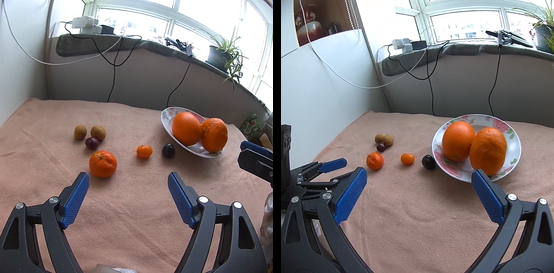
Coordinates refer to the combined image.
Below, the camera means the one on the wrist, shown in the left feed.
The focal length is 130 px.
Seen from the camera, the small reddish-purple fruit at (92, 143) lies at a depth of 210 mm.
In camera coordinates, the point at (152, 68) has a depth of 416 mm.
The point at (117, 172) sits 194 mm from the camera.
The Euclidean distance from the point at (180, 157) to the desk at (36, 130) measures 305 mm.
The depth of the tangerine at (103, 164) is 169 mm.
